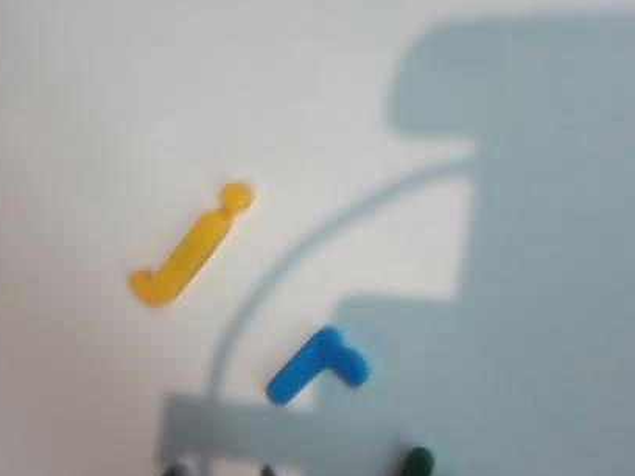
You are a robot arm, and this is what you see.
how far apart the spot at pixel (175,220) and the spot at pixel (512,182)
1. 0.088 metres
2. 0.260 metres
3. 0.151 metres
1
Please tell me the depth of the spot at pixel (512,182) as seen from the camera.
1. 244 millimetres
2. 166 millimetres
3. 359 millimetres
2
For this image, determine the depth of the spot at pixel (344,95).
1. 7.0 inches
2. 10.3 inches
1
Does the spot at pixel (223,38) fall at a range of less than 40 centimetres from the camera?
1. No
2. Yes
2
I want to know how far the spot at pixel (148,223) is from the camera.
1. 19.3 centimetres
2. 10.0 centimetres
1
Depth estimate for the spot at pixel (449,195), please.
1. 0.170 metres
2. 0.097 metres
1
